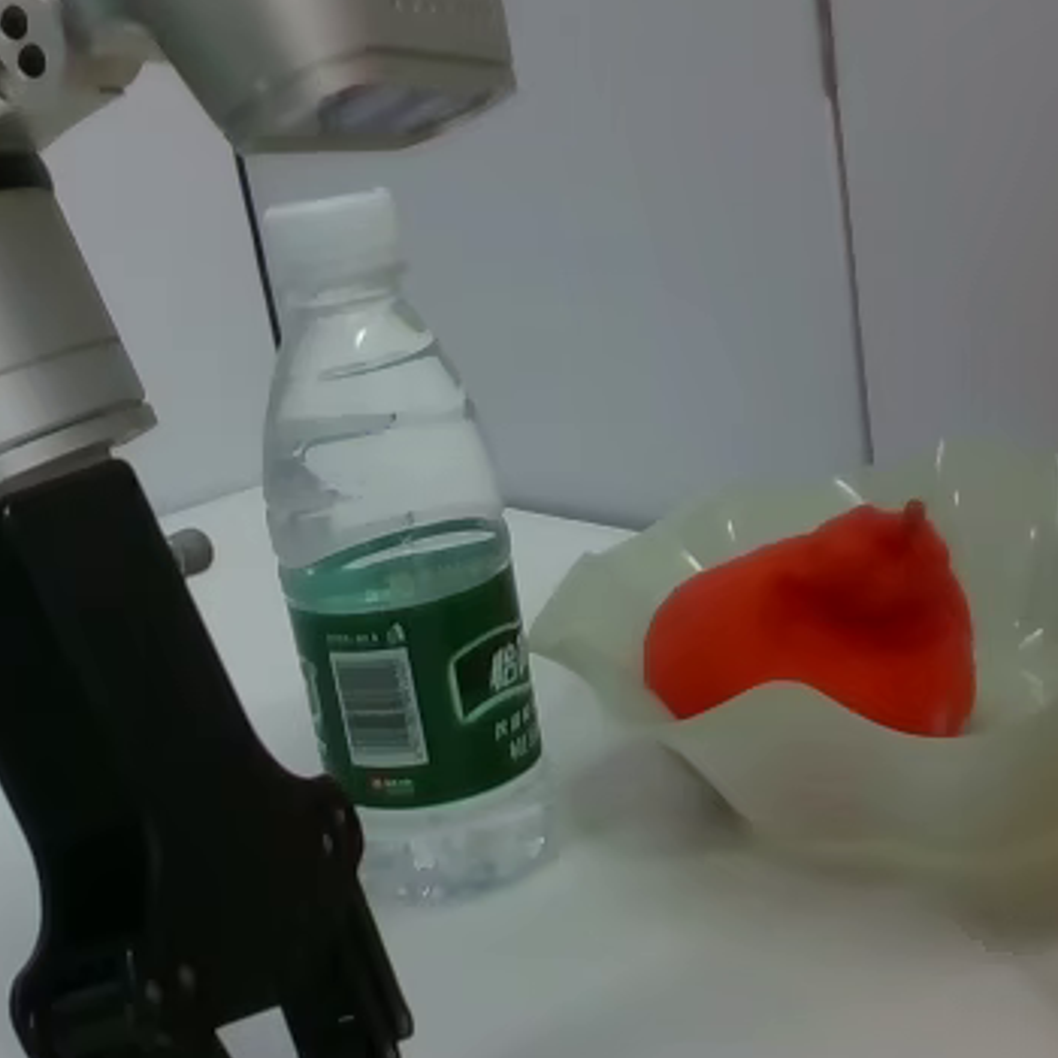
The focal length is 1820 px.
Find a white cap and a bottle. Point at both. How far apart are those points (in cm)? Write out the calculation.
White cap: at (321, 243), depth ≈ 42.5 cm
Bottle: at (382, 491), depth ≈ 43.8 cm
Difference across the image ≈ 5.8 cm
Depth difference = 43.8 - 42.5 = 1.3 cm
Total distance = √(difference across the image² + depth difference²) = √(5.8² + 1.3²) = 5.9 cm
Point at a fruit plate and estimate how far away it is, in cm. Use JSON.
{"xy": [811, 772], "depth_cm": 42.1}
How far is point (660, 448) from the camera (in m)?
0.733
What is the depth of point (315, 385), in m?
0.438
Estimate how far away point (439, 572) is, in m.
0.443
